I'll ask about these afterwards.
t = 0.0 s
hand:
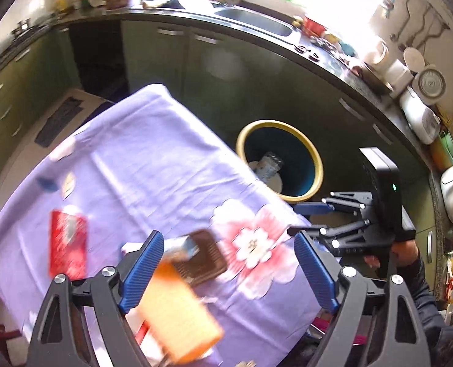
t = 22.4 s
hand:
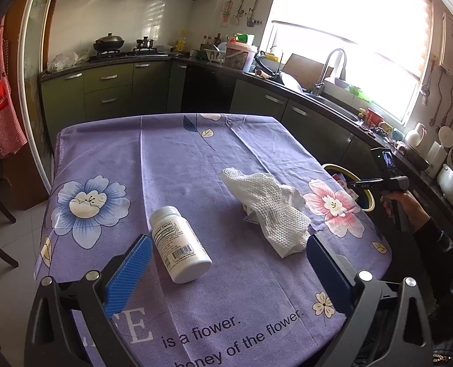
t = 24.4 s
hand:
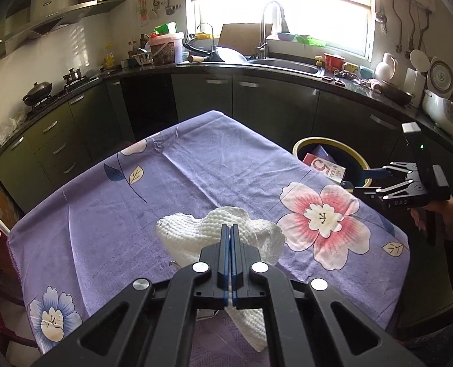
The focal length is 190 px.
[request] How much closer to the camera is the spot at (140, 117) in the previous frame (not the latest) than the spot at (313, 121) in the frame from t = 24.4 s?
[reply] 318 millimeters
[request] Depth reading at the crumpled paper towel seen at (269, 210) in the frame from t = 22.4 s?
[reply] 258 millimeters
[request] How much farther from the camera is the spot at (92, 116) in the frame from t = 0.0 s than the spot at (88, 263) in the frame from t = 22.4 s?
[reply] 950 millimeters
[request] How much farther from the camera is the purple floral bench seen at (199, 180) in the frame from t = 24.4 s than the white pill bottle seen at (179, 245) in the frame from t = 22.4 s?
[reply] 146 millimeters
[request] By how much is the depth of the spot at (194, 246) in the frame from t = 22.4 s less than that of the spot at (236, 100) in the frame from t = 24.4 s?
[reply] 679 millimeters
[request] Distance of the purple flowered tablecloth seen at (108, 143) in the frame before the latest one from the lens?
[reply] 351 millimeters
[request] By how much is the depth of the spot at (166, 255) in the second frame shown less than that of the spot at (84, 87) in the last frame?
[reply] 926 millimeters
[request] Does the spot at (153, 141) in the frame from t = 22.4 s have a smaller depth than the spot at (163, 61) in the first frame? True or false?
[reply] True
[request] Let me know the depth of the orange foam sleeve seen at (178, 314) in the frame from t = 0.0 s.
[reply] 158 millimeters
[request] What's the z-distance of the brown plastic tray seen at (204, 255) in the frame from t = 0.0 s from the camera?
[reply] 234 millimeters
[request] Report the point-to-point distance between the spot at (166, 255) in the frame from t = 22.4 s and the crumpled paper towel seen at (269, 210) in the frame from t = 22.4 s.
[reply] 152 millimeters
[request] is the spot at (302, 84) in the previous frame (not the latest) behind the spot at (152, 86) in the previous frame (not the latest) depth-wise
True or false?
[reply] False
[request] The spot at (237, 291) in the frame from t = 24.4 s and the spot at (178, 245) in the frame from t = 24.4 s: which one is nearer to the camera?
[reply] The spot at (237, 291) in the frame from t = 24.4 s
